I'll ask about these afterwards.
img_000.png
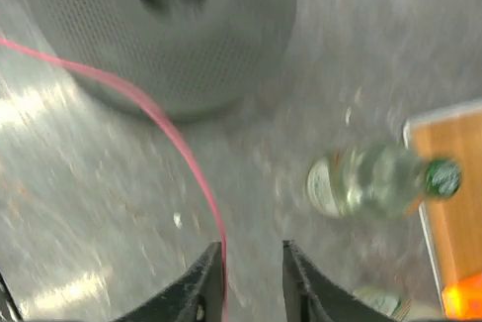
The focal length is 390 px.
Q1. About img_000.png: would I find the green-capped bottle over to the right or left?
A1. right

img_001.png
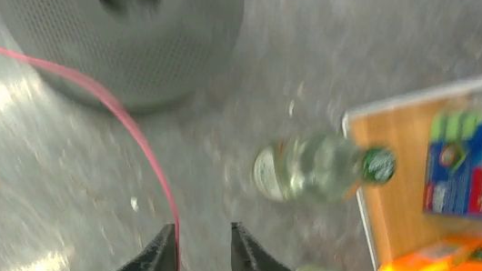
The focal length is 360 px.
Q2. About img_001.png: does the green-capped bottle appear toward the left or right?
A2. right

